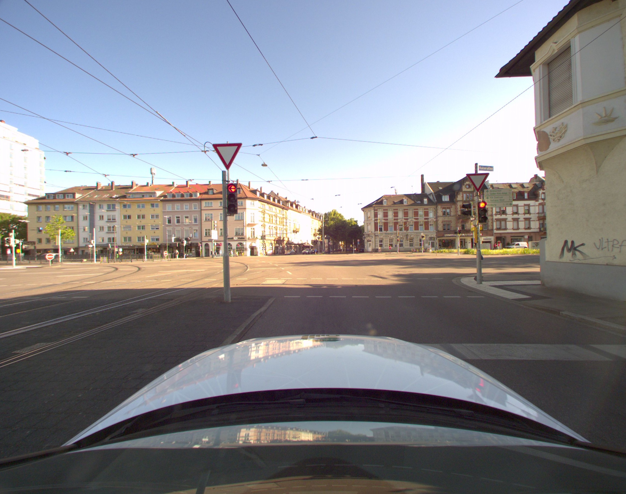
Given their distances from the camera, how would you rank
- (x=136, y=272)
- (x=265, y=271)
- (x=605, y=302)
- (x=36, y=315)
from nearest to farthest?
(x=36, y=315)
(x=605, y=302)
(x=265, y=271)
(x=136, y=272)

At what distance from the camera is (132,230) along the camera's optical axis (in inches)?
2299

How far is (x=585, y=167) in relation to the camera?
6336 millimetres

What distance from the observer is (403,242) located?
57622 mm

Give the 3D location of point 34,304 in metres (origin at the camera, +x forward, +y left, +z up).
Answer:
(6.45, 7.78, -1.59)

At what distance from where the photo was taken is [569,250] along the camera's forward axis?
6.87 meters

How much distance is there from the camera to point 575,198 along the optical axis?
6678 millimetres

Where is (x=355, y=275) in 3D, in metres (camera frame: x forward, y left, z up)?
(11.92, -1.94, -1.50)

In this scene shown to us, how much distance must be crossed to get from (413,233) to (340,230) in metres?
20.5

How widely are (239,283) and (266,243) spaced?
182 ft

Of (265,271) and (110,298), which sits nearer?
(110,298)

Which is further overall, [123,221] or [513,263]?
[123,221]

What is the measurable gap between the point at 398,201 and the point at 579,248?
5505cm

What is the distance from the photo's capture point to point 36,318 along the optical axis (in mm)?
4963

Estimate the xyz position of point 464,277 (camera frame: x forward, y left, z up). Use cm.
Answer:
(1074, -675, -143)

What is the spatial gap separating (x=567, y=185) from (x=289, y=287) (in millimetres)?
9134

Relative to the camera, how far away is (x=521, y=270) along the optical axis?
1298 cm

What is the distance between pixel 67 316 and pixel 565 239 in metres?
13.1

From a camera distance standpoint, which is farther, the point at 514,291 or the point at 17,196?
the point at 17,196

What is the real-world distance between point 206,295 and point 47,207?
84.0 metres

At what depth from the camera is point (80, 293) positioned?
8052 mm

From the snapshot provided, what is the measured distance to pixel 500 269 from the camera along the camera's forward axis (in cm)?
1392

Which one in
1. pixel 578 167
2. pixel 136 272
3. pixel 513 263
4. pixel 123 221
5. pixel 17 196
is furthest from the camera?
pixel 17 196
